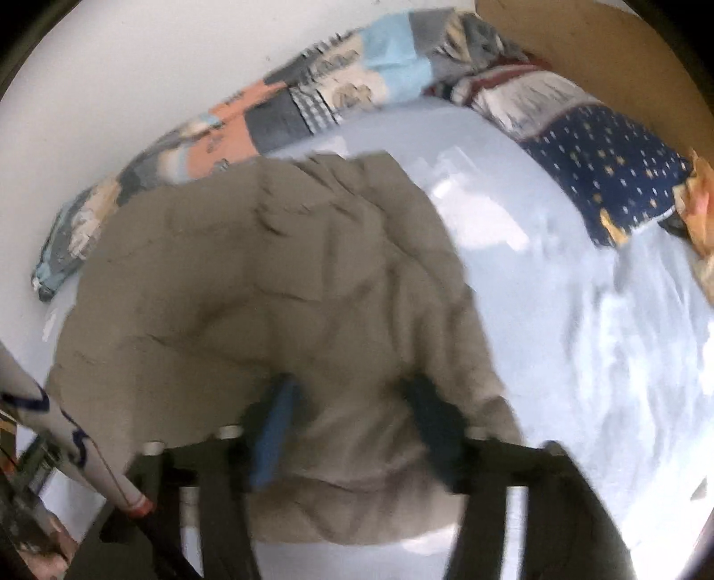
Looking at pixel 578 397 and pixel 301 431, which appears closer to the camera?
pixel 301 431

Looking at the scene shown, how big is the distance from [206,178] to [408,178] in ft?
0.66

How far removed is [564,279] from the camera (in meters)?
0.21

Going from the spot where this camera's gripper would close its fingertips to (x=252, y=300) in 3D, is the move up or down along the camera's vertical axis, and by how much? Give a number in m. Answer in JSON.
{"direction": "up", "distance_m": 0.041}

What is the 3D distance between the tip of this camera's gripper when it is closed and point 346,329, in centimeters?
2.8

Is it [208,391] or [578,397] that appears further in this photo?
[578,397]

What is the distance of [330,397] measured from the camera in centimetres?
11.8

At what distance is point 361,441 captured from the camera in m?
0.11

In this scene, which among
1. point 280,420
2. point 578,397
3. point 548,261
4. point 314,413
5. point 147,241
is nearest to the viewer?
point 280,420

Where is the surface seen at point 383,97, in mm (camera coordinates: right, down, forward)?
(67, -456, 466)

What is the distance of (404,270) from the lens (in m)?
0.15

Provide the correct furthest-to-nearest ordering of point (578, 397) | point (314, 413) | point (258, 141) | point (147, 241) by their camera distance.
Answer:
point (258, 141)
point (147, 241)
point (578, 397)
point (314, 413)

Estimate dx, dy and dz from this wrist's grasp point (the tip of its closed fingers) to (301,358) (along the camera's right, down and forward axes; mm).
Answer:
(-26, -11, 6)

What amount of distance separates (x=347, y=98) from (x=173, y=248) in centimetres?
49.5

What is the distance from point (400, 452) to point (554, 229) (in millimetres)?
306

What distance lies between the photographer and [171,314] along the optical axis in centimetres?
15.4

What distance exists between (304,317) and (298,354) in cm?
2.3

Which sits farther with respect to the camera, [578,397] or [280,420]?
[578,397]

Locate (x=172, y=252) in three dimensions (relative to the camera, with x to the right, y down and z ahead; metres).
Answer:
(-0.146, -0.045, 0.186)

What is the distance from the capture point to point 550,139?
307 mm

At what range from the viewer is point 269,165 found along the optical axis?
0.754 feet

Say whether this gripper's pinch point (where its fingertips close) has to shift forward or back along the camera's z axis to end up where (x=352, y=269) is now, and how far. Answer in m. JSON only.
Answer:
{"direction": "forward", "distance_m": 0.038}

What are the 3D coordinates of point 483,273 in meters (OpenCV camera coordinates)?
(0.124, -0.032, 0.237)

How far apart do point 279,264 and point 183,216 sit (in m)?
0.13

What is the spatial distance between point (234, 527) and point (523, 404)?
0.20 metres

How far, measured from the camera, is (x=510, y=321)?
0.676 ft

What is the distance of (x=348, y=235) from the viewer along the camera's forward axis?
18.2 cm
